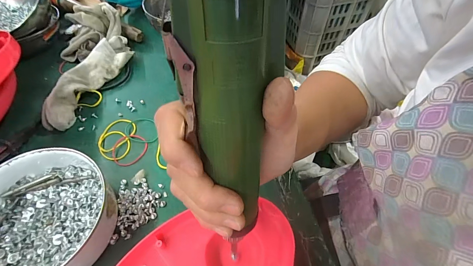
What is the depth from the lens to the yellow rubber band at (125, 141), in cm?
35.9
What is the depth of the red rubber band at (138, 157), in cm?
35.1
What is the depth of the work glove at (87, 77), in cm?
40.2
